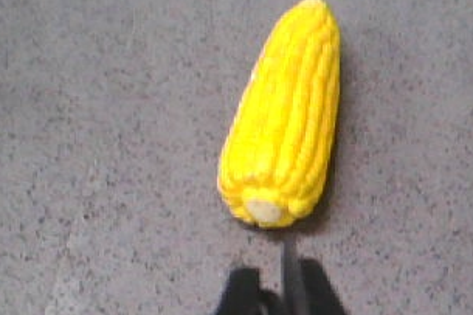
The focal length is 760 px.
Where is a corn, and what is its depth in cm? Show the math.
Position in the image: (279, 140)
Endpoints: (241, 103), (336, 121)
Size in the image = sqrt((336 - 241)^2 + (121 - 103)^2) = 97 px
Actual size ≈ 4.9 cm
Depth = focal length * actual size / size in the image = 760 * 4.9 / 97 = 38.4 cm
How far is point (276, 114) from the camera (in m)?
0.367
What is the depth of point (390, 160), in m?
0.406
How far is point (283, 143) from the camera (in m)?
0.355
